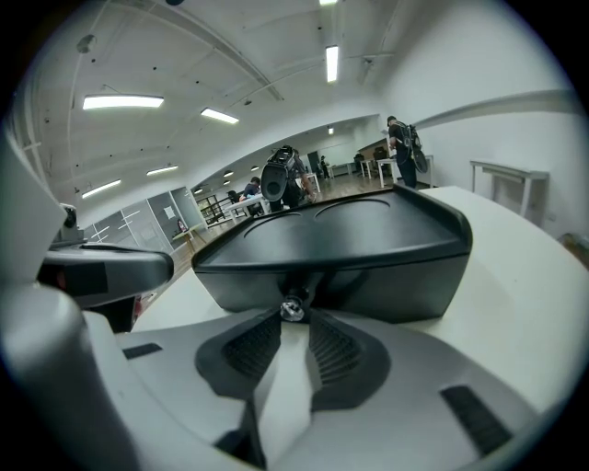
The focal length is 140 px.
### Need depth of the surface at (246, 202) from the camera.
233.9 centimetres.

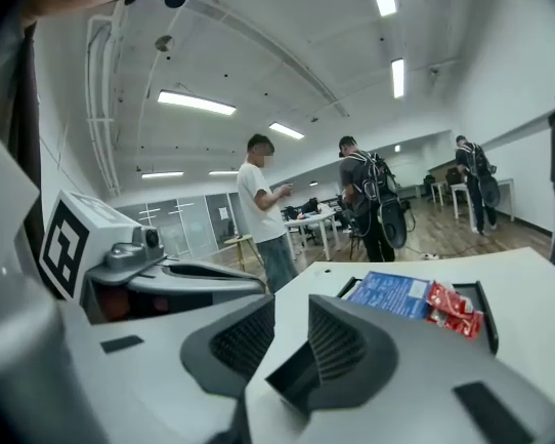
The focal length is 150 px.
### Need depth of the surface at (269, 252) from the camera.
111.4 centimetres.

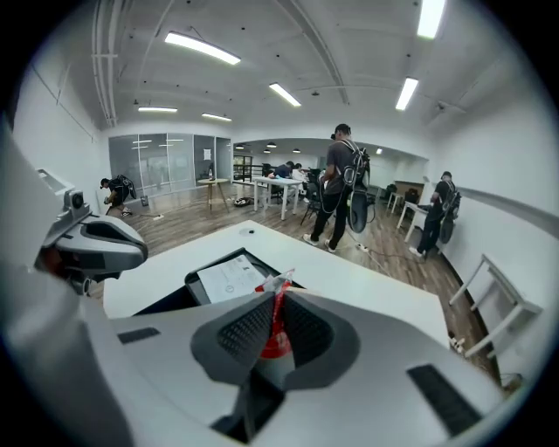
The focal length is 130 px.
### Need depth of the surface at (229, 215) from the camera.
259.8 centimetres.

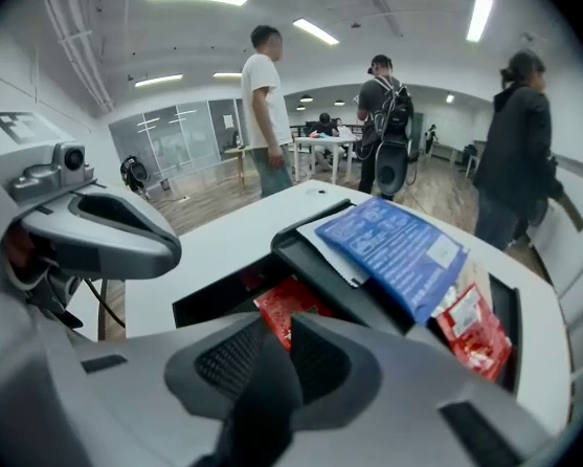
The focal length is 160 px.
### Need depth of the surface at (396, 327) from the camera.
8.7 centimetres.

